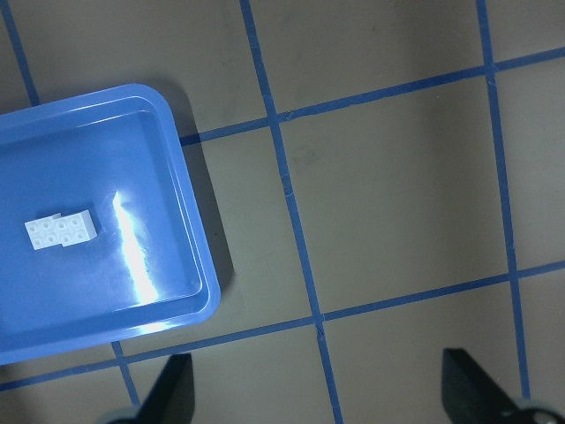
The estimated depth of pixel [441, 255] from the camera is 0.483 meters.
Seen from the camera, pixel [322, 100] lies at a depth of 0.444 meters.
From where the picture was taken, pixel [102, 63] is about 0.432 meters away.
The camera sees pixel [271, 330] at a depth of 0.500 meters.
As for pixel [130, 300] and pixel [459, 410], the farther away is pixel [130, 300].
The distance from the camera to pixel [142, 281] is 0.482 meters.
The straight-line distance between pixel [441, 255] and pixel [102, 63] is 0.433 meters.
